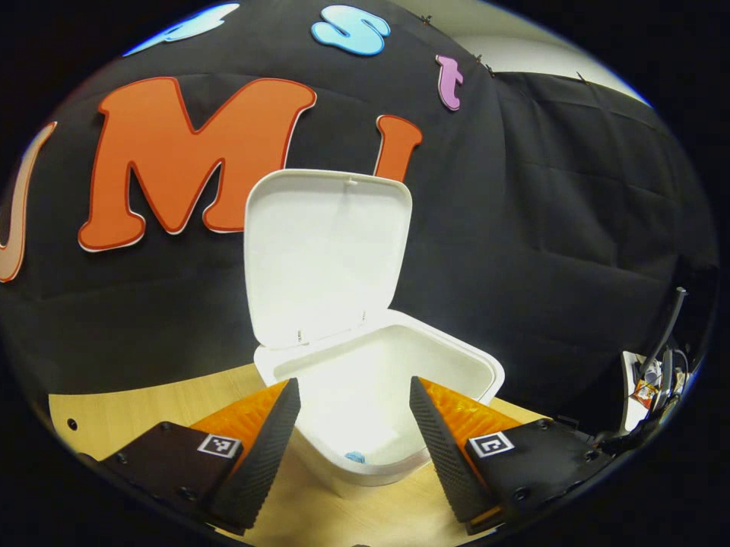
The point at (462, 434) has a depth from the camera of 73 millimetres.
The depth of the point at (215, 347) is 408 millimetres.
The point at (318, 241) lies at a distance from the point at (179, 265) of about 266 millimetres.
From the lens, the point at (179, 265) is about 314 millimetres away.
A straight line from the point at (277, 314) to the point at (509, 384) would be 994 millimetres long.
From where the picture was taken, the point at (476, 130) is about 710 millimetres away.
